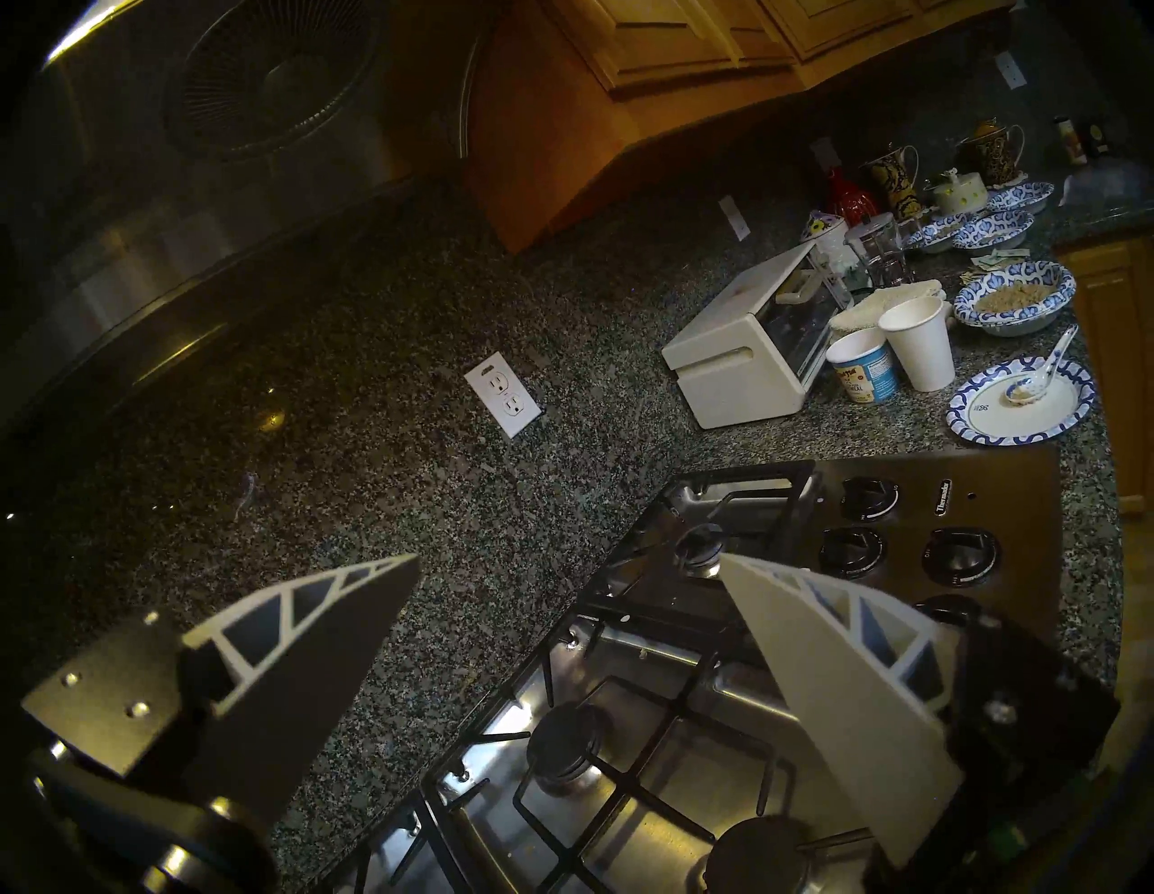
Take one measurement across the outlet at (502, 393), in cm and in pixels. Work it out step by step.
Real span ≈ 11.1 cm
Endpoints: (481, 363), (526, 425)
Span in the image = sqrt((526 - 481)^2 + (425 - 363)^2) = 77 px
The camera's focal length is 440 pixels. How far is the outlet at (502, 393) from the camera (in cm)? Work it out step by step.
Depth = focal length * real span / span in the image = 440 * 11.1 / 77 = 63.4 cm
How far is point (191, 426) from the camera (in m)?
0.426
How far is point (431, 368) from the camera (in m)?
0.586
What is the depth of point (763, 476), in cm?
57.4
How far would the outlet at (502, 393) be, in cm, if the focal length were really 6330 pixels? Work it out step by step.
Depth = focal length * real span / span in the image = 6330 * 11.1 / 77 = 912.5 cm
